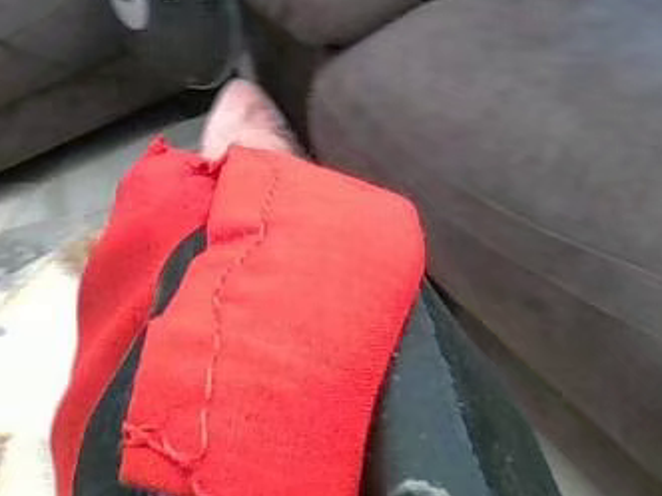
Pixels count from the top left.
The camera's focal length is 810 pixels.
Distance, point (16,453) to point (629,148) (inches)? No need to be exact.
Approx. 33 inches.

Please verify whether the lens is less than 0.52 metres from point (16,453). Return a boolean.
False

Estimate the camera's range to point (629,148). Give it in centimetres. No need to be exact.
Approx. 66 centimetres.

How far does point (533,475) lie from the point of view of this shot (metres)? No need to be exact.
Approx. 0.07 metres.

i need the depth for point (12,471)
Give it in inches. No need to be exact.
Approx. 41 inches.

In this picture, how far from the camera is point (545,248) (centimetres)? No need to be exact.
Approx. 69 centimetres.

